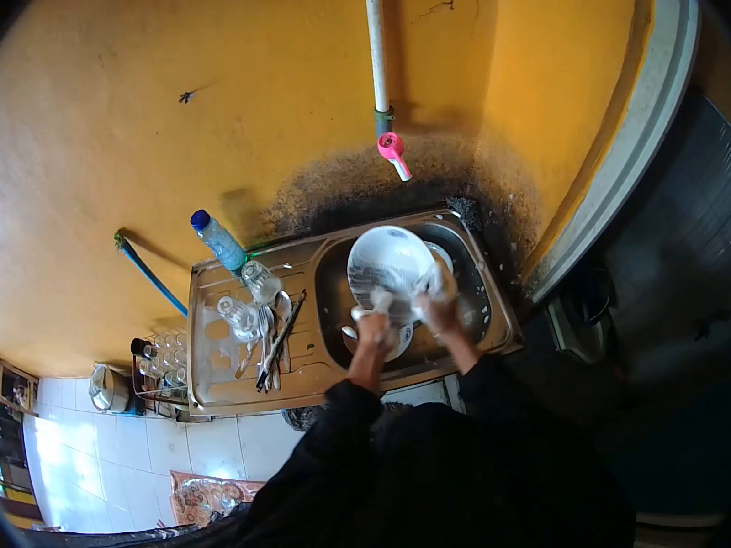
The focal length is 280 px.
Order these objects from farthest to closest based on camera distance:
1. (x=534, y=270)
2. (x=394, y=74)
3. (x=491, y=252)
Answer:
(x=491, y=252), (x=534, y=270), (x=394, y=74)

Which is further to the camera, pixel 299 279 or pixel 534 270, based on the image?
pixel 299 279

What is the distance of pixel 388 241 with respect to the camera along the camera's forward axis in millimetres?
492

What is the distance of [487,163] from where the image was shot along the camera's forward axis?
52.5 cm

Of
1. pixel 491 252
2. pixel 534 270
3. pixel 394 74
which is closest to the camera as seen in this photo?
pixel 394 74

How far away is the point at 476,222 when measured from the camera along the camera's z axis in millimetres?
625

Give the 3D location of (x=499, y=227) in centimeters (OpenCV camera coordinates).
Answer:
(28.5, -9.9, 54.7)

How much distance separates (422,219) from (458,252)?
12.5 cm

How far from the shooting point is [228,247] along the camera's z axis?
1.844 feet

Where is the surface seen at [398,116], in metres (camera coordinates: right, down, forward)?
(0.060, -0.288, 0.456)

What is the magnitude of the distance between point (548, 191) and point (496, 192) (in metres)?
0.179

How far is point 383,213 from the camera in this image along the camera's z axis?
2.244ft

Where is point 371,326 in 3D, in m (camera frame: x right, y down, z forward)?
(0.009, 0.083, 0.446)

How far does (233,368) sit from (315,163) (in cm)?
46.6

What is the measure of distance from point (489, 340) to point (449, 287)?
0.613 feet

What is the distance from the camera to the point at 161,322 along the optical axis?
0.853 meters

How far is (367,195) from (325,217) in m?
0.119

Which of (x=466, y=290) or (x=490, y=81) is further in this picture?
(x=466, y=290)

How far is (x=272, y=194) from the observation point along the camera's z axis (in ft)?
1.797

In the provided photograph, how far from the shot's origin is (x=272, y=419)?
123.9cm

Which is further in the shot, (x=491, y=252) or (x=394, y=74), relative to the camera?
(x=491, y=252)

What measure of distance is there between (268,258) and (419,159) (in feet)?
1.507

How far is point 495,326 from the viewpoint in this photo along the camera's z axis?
0.526 metres
